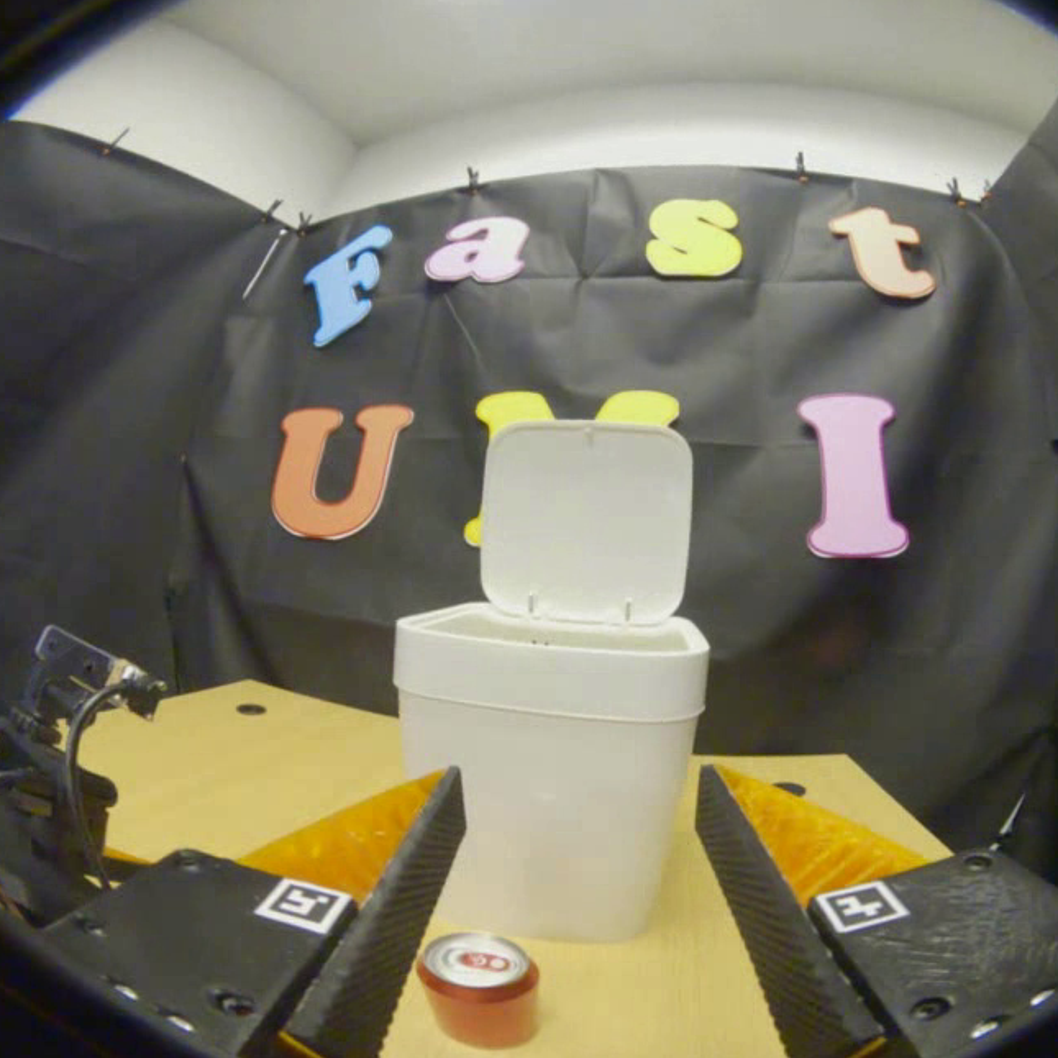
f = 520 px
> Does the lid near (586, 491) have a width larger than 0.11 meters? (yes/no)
Yes
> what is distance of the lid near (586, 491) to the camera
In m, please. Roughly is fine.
The lid near (586, 491) has a depth from the camera of 0.47 meters.
